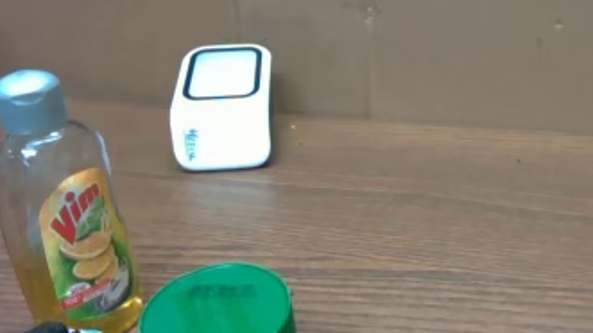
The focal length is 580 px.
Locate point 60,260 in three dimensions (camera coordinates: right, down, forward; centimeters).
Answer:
(-12.5, 5.0, 33.9)

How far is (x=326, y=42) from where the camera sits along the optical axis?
2.071 feet

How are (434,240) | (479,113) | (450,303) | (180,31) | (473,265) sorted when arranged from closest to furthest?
(450,303)
(473,265)
(434,240)
(479,113)
(180,31)

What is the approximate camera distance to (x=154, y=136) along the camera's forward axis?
2.142ft

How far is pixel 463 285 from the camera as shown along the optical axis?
0.385 meters

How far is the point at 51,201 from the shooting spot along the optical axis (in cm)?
32.8

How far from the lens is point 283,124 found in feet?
2.149

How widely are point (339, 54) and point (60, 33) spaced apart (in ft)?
1.200

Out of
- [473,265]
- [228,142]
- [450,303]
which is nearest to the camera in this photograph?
[450,303]

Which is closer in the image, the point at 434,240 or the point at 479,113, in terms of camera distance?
the point at 434,240

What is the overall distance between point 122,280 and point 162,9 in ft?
1.339

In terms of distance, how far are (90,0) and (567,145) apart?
0.570 m

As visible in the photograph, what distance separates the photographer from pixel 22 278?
1.156 feet

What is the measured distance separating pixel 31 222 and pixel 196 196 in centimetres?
20.5

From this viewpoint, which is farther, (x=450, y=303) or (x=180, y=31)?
(x=180, y=31)

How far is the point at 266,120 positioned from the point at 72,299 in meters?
0.248

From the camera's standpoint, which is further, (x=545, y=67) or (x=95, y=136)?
(x=545, y=67)

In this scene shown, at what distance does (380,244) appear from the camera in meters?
0.437

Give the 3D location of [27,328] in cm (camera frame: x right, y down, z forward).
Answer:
(-16.5, 10.1, 39.8)

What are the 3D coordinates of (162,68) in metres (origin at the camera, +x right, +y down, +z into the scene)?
(-0.158, -0.119, 0.732)

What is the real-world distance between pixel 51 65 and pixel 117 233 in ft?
1.674

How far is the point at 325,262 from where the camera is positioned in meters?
0.425

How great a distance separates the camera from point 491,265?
398mm
